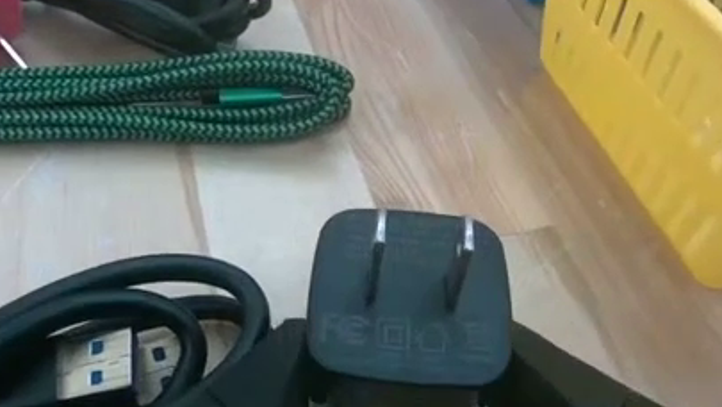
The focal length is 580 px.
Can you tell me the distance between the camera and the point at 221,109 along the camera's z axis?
163mm

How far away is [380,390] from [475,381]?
0.047 feet

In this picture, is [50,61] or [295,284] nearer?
[295,284]

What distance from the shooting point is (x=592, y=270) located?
151 millimetres

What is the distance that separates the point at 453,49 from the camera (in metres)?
0.20

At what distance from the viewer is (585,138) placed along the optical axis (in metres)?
0.18

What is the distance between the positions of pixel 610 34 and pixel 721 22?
3.7 cm

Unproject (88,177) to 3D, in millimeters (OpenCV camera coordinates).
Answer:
(-74, -7, 154)

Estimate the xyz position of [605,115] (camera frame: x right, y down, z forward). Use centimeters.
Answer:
(7.1, -2.5, 17.2)

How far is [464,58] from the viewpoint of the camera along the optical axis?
0.20m

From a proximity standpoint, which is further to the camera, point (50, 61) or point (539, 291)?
point (50, 61)

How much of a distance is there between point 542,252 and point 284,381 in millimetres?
97

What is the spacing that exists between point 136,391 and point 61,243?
2.30 inches

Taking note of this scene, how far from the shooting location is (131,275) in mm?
113

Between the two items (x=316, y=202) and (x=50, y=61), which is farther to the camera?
(x=50, y=61)

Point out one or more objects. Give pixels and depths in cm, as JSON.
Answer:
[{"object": "yellow tray", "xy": [697, 77], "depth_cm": 13.1}, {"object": "black charger", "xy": [409, 318], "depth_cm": 9.0}]

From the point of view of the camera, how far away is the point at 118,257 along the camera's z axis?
14.0cm

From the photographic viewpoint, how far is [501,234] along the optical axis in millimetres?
156
